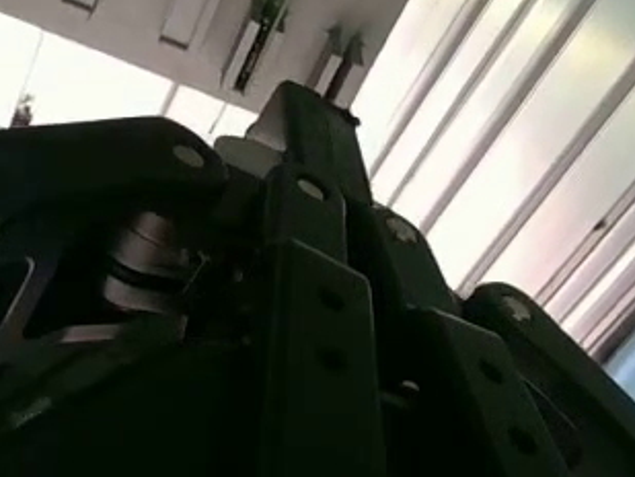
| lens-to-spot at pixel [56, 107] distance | 37.0 cm |
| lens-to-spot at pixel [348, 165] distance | 14.9 cm |
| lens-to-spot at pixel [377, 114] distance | 37.5 cm |
